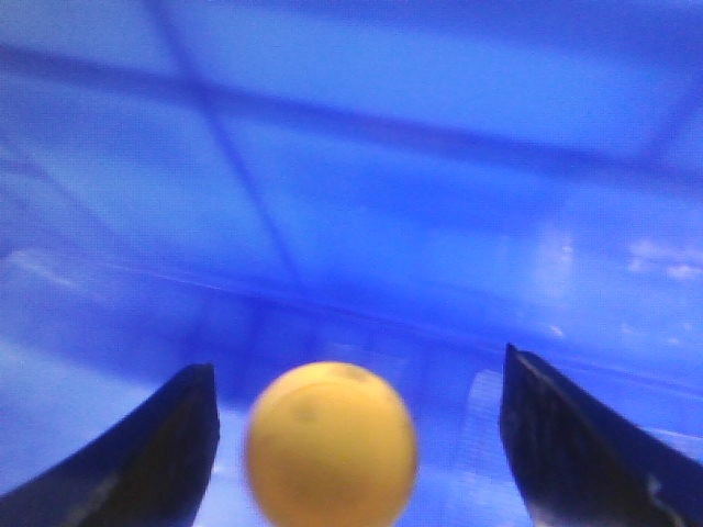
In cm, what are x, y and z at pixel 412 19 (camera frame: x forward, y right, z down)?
(7.3, 0.8, -3.1)

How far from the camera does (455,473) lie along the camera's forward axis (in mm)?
182

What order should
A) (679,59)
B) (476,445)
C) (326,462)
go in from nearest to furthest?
(679,59) < (326,462) < (476,445)

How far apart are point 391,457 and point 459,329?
0.08 meters

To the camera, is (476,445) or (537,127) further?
(476,445)

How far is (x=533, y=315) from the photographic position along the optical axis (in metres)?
0.16

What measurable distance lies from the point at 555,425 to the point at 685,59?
0.06 meters

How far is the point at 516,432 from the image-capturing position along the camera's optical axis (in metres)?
0.11

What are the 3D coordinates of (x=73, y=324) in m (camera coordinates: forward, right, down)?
(0.220, -0.115, 0.029)

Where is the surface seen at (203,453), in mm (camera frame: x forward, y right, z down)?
(107, -30, 40)

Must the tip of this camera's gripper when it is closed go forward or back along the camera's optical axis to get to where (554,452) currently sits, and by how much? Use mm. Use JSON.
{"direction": "back", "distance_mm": 26}

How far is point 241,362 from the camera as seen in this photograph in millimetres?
207

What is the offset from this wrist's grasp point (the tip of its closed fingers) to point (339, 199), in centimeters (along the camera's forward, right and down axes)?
(0.8, -0.4, -4.4)

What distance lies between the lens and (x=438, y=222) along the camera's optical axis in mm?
123

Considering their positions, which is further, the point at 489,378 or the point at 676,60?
the point at 489,378

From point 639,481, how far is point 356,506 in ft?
0.20

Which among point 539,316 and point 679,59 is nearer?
point 679,59

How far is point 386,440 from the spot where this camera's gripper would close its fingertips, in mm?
11

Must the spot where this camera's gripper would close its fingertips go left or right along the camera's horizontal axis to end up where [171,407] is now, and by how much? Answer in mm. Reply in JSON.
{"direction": "left", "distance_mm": 32}

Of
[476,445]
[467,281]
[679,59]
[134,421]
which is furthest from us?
[476,445]

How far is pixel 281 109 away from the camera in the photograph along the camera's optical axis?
0.10m

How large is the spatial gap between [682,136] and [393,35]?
44mm

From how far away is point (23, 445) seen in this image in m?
0.20

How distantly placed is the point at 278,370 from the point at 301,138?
11.9 centimetres

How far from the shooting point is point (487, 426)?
0.621ft

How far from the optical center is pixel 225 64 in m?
0.09

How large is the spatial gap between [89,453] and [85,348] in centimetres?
15.2
